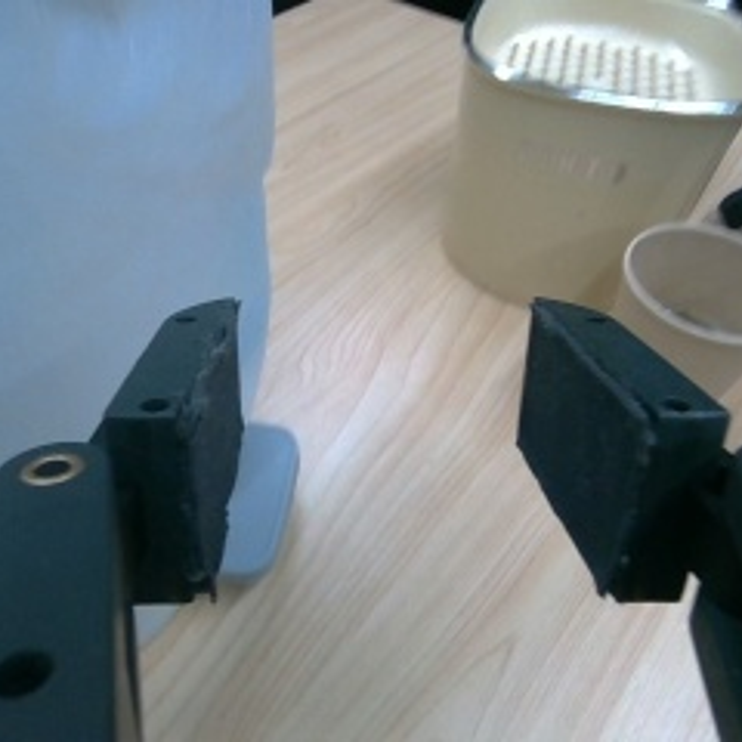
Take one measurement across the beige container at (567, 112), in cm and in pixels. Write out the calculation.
Physical size ~ 12.0 cm
Edge pixels: (459, 135), (714, 163)
Apparent size = sqrt((714 - 459)**2 + (163 - 135)**2) = 257 px
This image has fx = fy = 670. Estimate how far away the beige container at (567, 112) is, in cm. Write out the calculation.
Distance from the camera = focal length * physical size / apparent size = 670 * 12.0 / 257 = 31.3 cm
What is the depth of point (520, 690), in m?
0.250
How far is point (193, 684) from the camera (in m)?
0.248
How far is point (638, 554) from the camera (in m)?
0.081
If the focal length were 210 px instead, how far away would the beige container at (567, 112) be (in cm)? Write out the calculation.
Distance from the camera = focal length * physical size / apparent size = 210 * 12.0 / 257 = 9.8 cm
